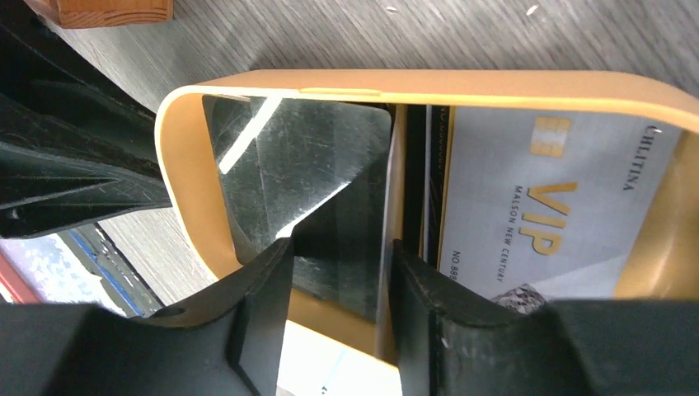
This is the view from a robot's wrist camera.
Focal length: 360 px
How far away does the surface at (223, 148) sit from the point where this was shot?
146 millimeters.

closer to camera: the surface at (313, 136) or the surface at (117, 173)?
The surface at (313, 136).

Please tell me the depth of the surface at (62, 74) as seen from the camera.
137 millimeters.

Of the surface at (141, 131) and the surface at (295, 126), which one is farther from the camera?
The surface at (141, 131).

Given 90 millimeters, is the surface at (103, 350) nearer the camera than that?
Yes.

